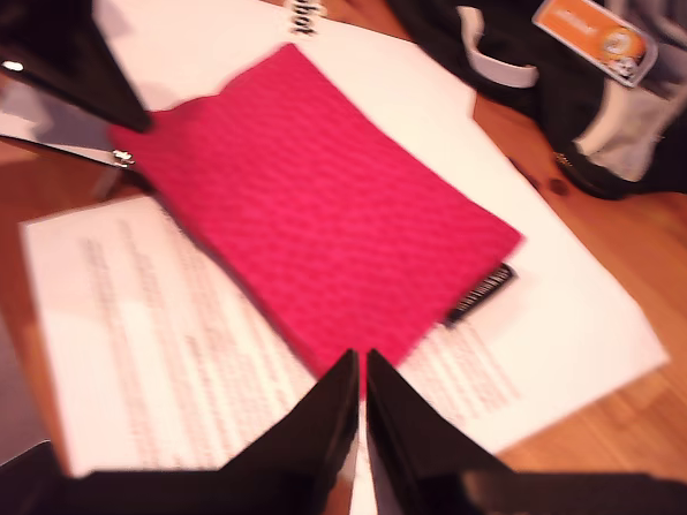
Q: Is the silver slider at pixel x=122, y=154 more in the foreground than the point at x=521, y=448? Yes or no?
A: no
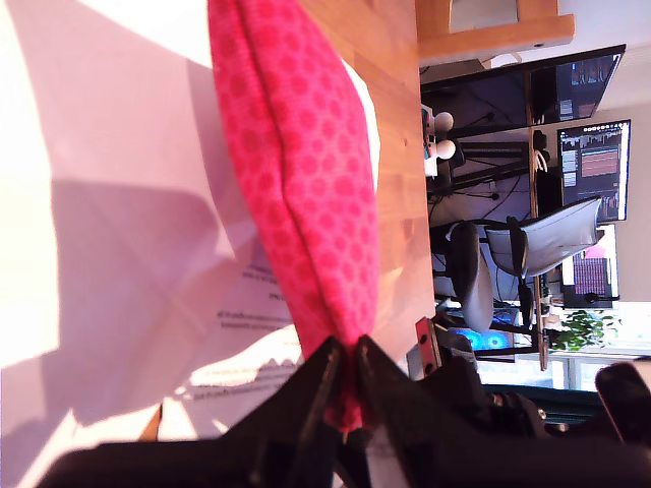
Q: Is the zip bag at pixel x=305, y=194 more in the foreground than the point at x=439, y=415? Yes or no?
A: no
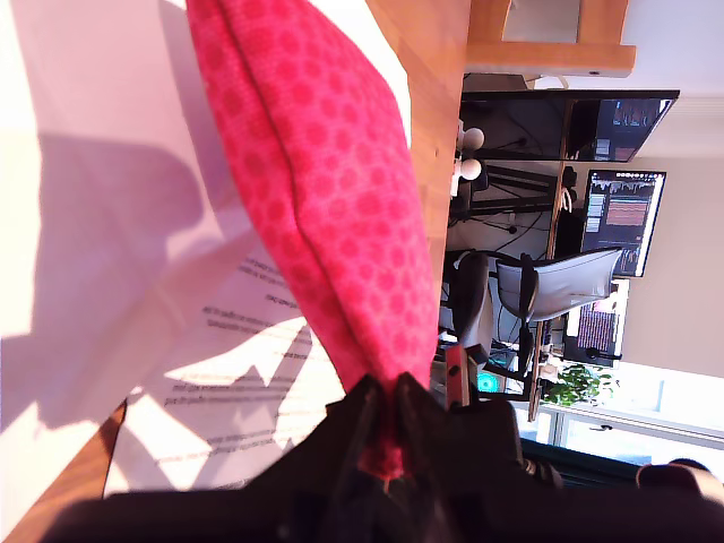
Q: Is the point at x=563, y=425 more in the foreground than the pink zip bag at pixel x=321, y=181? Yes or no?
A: no
